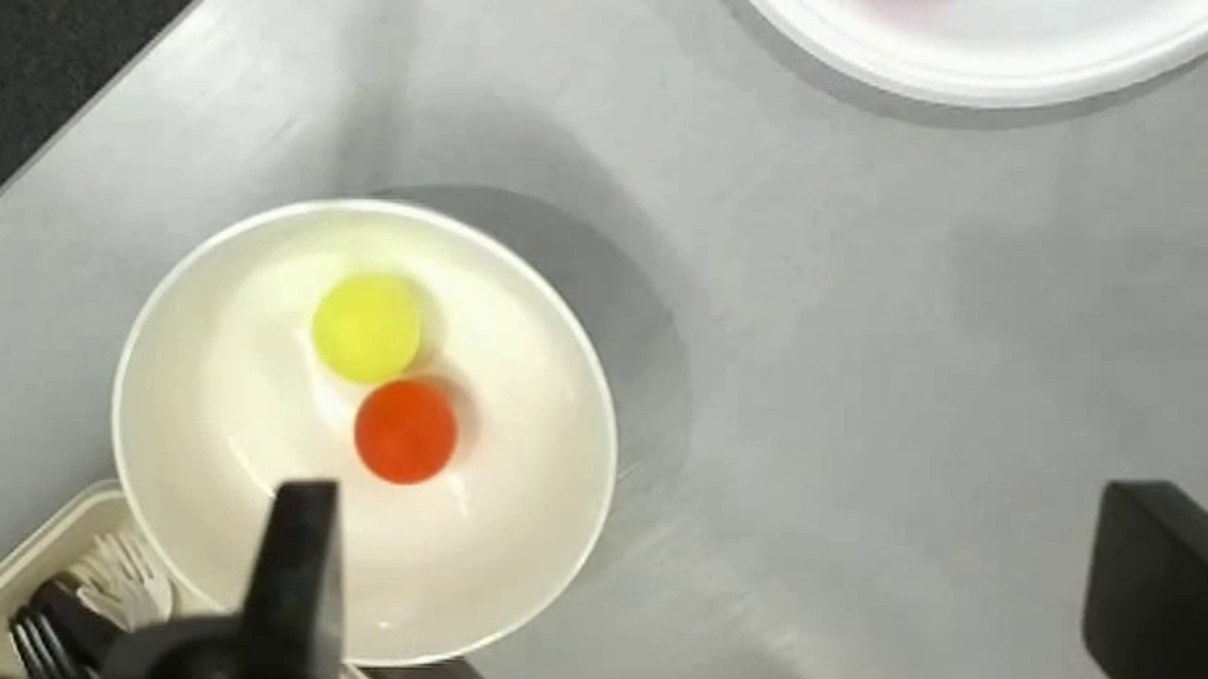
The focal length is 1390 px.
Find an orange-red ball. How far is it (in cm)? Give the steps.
Location: (404, 431)
Edges: (353, 431), (459, 431)
Span in the image = 459 - 353 = 106 px
Real span ≈ 4.0 cm
Distance = focal length · real span / span in the image = 1390 · 4.0 / 106 = 52.5 cm
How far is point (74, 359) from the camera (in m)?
0.57
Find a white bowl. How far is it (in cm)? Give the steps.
Location: (520, 524)
Edges: (131, 328), (603, 525)
Span in the image = √((603 - 131)² + (525 - 328)²) = 511 px
Real span ≈ 17.6 cm
Distance = focal length · real span / span in the image = 1390 · 17.6 / 511 = 47.9 cm
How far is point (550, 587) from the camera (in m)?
0.49
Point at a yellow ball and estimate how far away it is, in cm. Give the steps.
Location: (365, 327)
Edges: (310, 330), (425, 330)
Span in the image = 425 - 310 = 115 px
Real span ≈ 4.2 cm
Distance = focal length · real span / span in the image = 1390 · 4.2 / 115 = 50.8 cm
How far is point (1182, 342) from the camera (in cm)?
50.4
